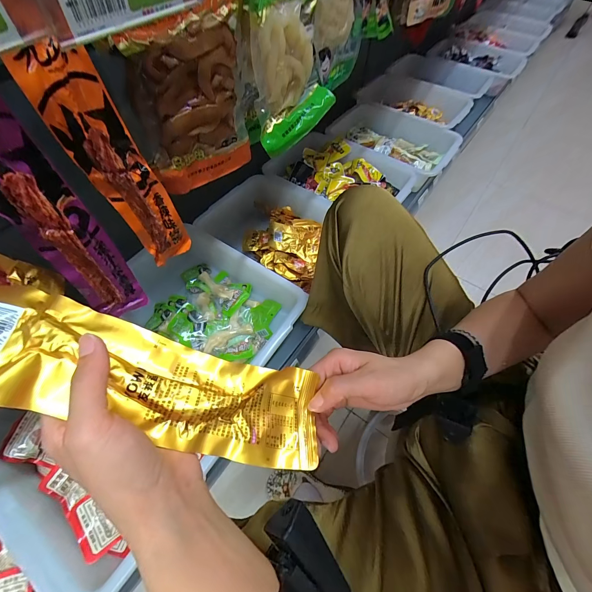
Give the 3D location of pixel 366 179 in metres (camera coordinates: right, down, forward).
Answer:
(0.207, -0.343, 0.868)

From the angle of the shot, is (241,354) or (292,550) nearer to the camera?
(292,550)

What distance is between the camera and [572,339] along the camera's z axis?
24.0 cm

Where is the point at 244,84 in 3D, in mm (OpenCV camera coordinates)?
(-76, -308, 423)

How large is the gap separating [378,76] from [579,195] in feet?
2.936

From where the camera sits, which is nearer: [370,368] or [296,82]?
[370,368]

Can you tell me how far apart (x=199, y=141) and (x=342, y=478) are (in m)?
0.723

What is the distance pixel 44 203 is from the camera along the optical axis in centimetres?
28.5

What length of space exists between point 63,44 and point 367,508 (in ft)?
1.523

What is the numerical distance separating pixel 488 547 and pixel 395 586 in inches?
4.34

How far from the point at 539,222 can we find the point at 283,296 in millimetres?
1092

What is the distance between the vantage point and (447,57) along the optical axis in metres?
1.268

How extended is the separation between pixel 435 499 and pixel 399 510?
5.3 centimetres

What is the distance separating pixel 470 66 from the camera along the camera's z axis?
1.246m

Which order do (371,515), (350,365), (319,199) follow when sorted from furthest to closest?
(319,199)
(371,515)
(350,365)

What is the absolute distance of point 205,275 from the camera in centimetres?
70.4

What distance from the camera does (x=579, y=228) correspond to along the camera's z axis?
111.5cm

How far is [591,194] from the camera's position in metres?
1.140

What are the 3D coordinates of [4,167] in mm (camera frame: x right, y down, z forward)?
(-259, -114, 250)

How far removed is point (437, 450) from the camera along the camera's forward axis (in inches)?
15.35

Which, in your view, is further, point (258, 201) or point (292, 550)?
point (258, 201)

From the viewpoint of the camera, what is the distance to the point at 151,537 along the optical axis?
0.493ft

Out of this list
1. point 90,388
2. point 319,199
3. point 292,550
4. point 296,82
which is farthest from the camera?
point 319,199
